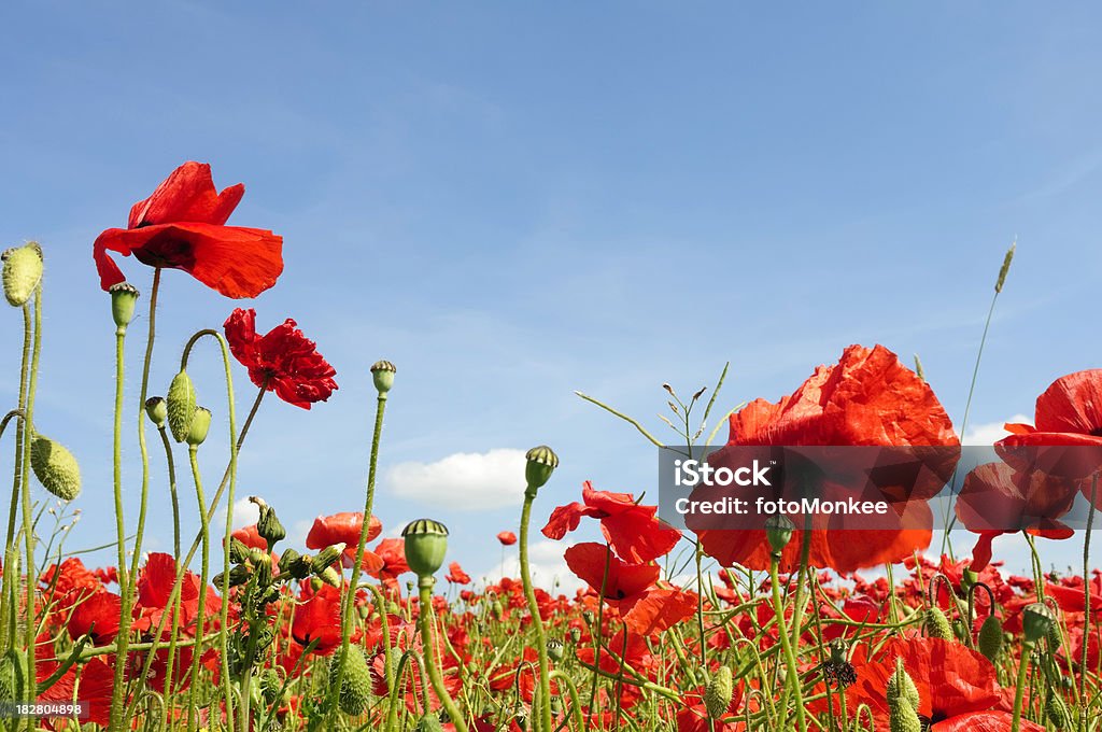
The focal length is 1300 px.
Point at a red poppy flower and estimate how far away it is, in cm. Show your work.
Position in the image: (848, 420)
Edges: (745, 565), (926, 382)
Apparent size = sqrt((926 - 745)**2 + (565 - 382)**2) = 257 px
Real size ~ 6.7 cm
Distance from the camera = focal length * real size / apparent size = 1300 * 6.7 / 257 = 33.9 cm
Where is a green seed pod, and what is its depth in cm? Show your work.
Position in the image: (181, 405)
Edges: (179, 441), (182, 371)
Apparent size = sqrt((182 - 179)**2 + (441 - 371)**2) = 70 px
Real size ~ 2.1 cm
Distance from the camera = focal length * real size / apparent size = 1300 * 2.1 / 70 = 39.0 cm
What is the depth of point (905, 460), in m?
0.34
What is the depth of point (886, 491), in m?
0.34
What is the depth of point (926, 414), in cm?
34.1
